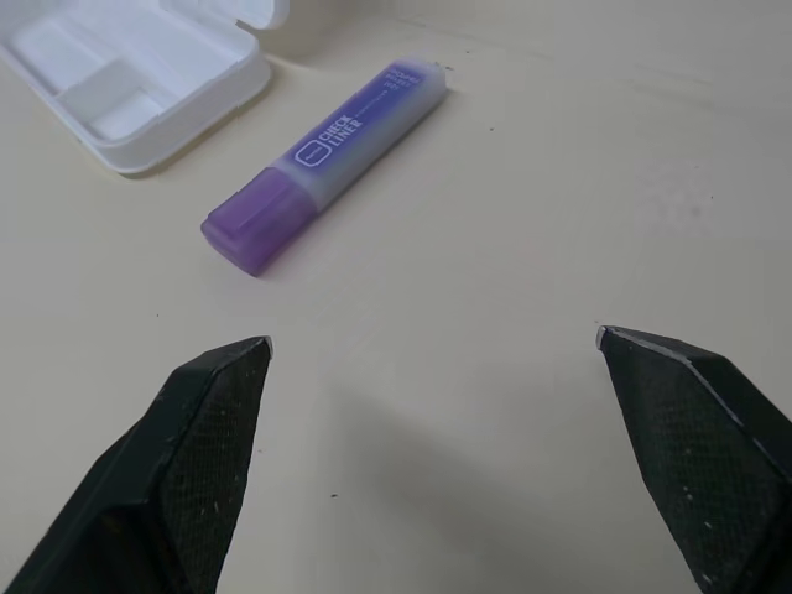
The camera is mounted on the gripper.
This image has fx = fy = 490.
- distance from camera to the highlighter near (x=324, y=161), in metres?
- ~0.175 m
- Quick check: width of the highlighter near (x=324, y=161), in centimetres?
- ~2.5 cm
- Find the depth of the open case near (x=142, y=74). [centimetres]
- ~23.2 cm
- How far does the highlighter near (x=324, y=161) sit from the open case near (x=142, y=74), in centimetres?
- ~12.5 cm
